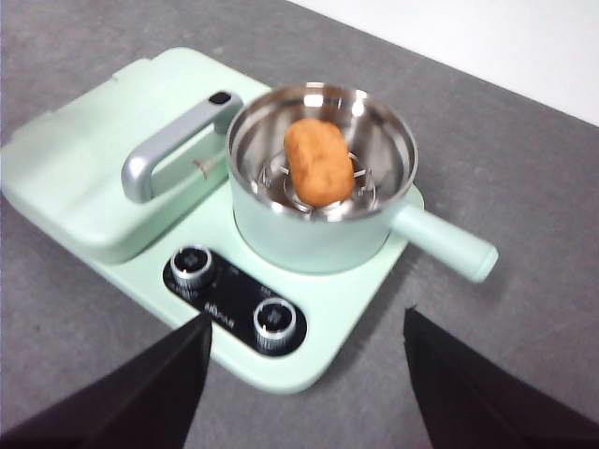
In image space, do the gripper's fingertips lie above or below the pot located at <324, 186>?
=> below
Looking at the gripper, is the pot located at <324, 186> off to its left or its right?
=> right
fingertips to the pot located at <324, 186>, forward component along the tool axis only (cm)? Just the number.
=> 21.8
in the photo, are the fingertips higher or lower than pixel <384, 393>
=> higher
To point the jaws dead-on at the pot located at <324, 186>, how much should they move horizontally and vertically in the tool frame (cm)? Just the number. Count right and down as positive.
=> (1.3, 2.2)
